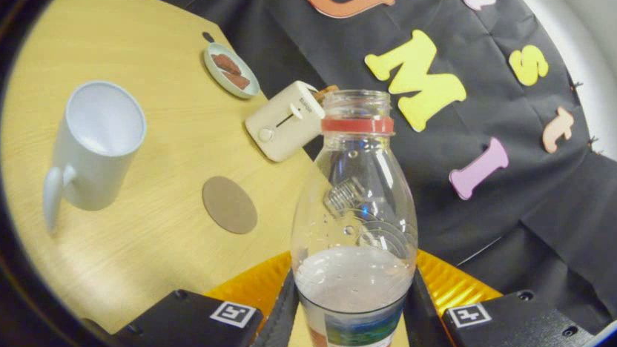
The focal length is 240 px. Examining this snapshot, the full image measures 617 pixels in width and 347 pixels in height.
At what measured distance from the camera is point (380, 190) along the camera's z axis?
0.094m

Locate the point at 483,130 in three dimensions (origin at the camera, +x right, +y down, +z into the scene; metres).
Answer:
(0.678, -0.186, 0.762)

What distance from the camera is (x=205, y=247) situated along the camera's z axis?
0.844 ft

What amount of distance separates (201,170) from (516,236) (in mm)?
1233

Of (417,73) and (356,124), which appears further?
(417,73)

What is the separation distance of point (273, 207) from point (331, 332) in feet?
1.113

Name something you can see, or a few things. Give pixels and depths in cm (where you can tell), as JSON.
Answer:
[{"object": "white cup", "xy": [94, 141]}, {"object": "small dish", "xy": [231, 70], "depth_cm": 58.2}, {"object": "table", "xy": [153, 268]}, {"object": "small cream toaster", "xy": [283, 121], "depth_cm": 46.3}, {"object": "clear plastic bottle", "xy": [354, 230]}, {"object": "round brown coaster", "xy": [229, 204], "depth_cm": 33.7}]

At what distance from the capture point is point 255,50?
0.741 meters

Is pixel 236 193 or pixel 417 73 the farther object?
pixel 417 73

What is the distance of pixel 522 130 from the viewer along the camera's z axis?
73.6cm

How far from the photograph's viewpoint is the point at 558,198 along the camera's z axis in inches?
27.65

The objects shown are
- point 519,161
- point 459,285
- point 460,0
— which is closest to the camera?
point 459,285

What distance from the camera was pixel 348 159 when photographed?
97 mm

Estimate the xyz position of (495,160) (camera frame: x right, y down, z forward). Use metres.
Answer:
(0.764, -0.050, 0.786)

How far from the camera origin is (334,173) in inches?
3.87

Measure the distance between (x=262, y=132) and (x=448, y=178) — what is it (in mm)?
727

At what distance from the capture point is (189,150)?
1.108ft

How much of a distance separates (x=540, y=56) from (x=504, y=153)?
63.6 centimetres
